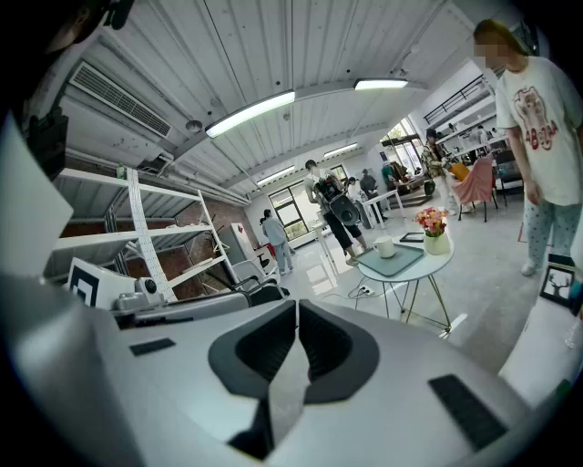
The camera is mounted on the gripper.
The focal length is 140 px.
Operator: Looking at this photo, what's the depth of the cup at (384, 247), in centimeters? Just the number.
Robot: 61
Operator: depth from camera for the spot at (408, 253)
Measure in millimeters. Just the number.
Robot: 550
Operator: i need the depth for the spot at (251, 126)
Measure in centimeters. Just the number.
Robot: 197
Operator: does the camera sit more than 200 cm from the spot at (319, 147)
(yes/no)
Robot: Yes.
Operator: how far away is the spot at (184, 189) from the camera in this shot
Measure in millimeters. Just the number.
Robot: 2050
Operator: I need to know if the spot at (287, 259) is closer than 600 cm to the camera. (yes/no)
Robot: Yes.
